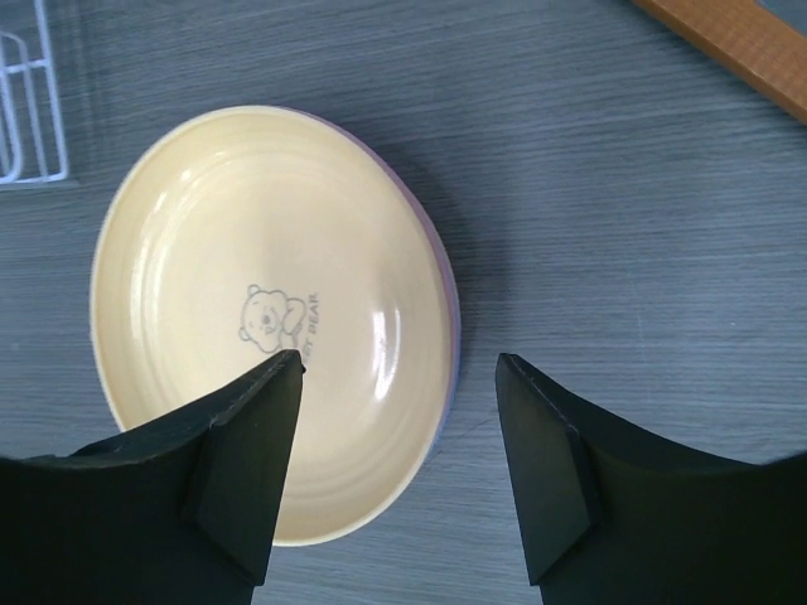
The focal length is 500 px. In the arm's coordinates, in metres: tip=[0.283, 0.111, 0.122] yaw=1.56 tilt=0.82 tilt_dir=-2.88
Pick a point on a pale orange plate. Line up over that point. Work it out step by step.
Pale orange plate: at (251, 315)
Where the gripper would land: (437, 333)
Error right in the picture ≈ -0.105 m
Error up in the picture ≈ 0.000 m
Picture right, in the arm's axes = (cos(yaw), sin(yaw)) = (cos(1.56), sin(1.56)) = (0.011, 1.000)
Picture up, in the arm's axes = (-sin(yaw), cos(yaw)) = (-1.000, 0.011)
Move = error right × picture right + error up × picture up = -0.105 × (0.011, 1.000) + 0.000 × (-1.000, 0.011) = (-0.001, -0.105) m
Goal = tip + move = (0.283, 0.111) + (-0.001, -0.105) = (0.282, 0.006) m
Distance to move = √((-0.001)² + (-0.105)²) = 0.105 m
Already lined up (within 0.02 m)? 0.105 ≥ 0.02, so no
